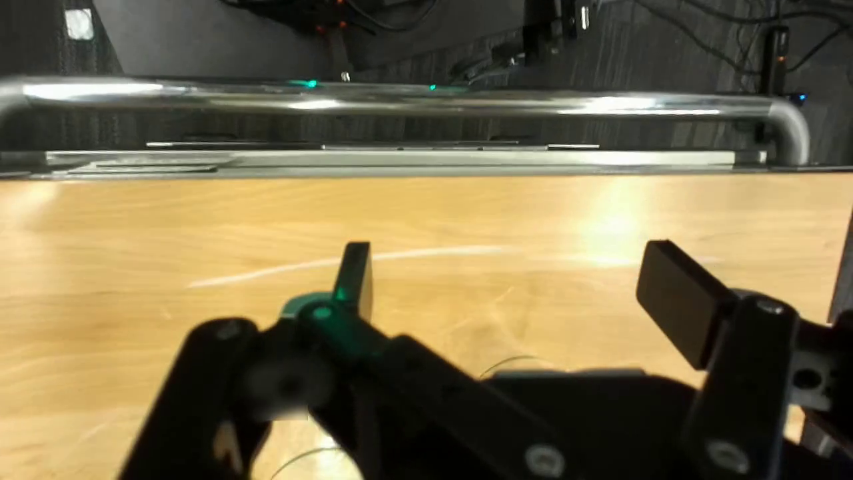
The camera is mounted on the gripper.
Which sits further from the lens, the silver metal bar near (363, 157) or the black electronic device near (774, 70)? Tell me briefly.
Probably the black electronic device.
